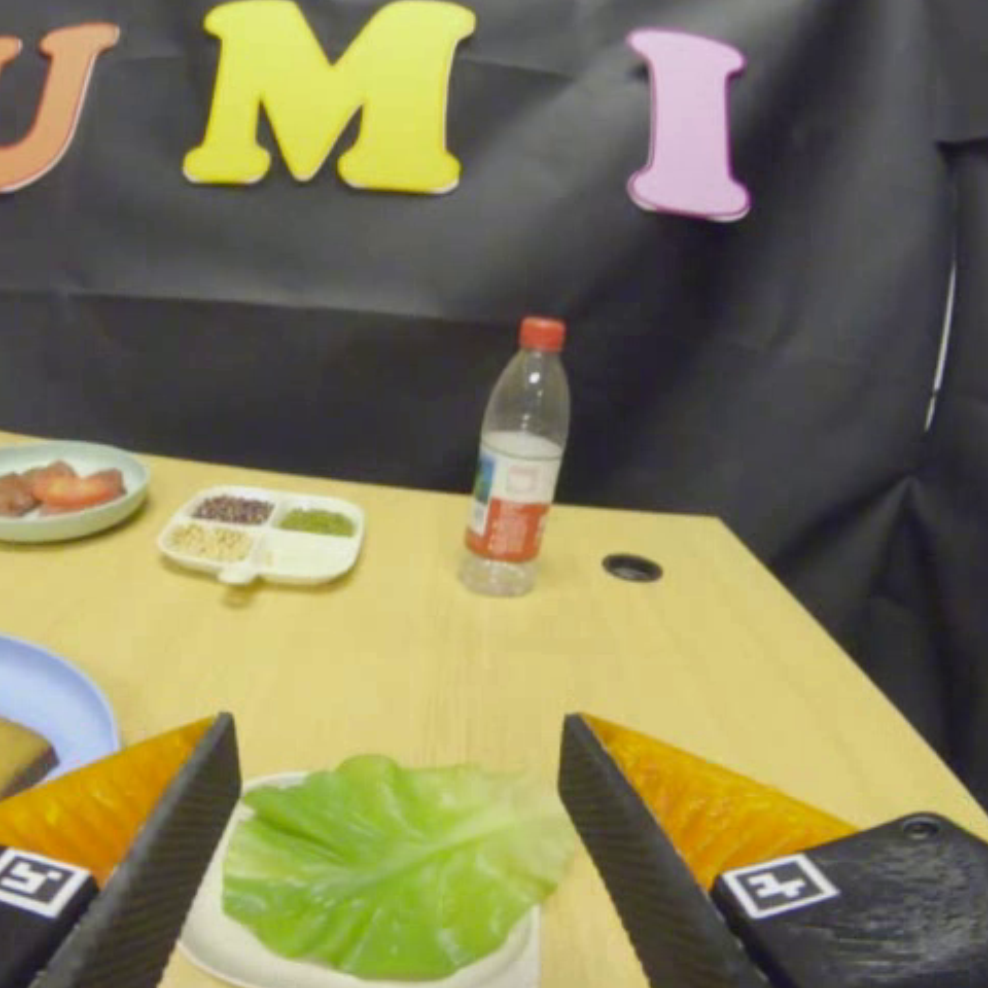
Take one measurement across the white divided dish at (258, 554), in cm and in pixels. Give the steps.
Actual size ≈ 17.6 cm
Edges: (159, 536), (363, 536)
Size in pixels = 363 - 159 = 204 px
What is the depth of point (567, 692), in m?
0.373
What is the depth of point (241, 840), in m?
0.187
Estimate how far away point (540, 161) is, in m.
0.755
